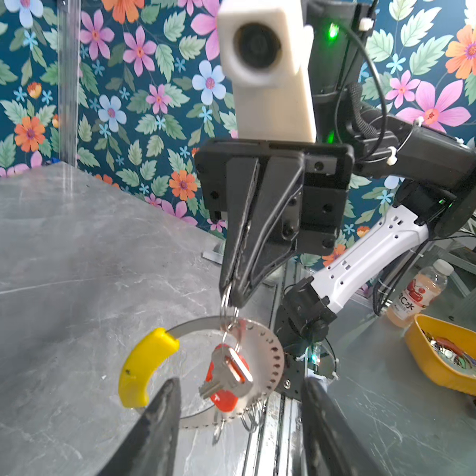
Suppose the yellow segment gets carried past the red-tagged key at pixel column 227, row 379 to its far side. Would it go left or right across the image?

right

Relative to the yellow segment, is steering to the right a move toward or away from it?

away from

